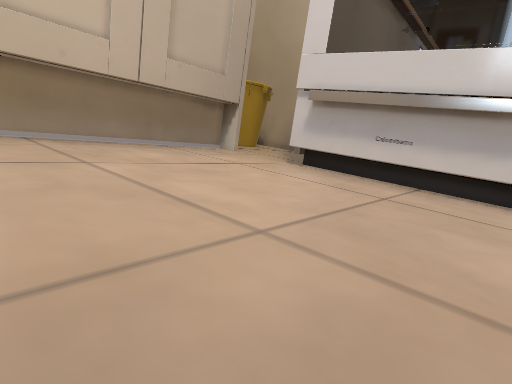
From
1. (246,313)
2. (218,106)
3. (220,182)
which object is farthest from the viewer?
(218,106)

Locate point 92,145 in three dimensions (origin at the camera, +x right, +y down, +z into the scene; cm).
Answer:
(-34.7, -9.9, 67.4)

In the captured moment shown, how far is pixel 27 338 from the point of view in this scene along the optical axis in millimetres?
114

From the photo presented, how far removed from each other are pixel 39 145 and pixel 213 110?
54.8cm

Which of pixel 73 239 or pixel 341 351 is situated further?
pixel 73 239

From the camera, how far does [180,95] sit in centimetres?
91.3

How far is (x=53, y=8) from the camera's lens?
59.1 centimetres

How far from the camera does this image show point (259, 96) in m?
1.31

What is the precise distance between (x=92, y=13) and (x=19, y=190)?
519 mm

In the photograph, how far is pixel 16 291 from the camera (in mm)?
140

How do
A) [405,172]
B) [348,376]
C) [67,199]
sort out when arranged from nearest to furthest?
[348,376] < [67,199] < [405,172]

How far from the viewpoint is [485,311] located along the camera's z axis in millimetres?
184

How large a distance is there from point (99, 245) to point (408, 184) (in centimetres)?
71.6

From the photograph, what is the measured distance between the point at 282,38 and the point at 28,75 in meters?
1.21

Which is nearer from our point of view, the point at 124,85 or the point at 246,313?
the point at 246,313

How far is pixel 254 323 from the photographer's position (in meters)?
0.14

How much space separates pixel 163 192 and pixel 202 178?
0.12 m

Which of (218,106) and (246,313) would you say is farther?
(218,106)

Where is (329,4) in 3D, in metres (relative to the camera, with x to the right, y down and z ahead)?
(0.178, -0.453, 0.767)

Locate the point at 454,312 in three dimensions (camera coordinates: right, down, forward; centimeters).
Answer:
(11.1, 6.7, 17.7)

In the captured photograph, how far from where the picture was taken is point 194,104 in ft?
3.15

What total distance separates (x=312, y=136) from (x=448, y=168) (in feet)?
1.05

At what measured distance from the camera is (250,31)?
977 millimetres
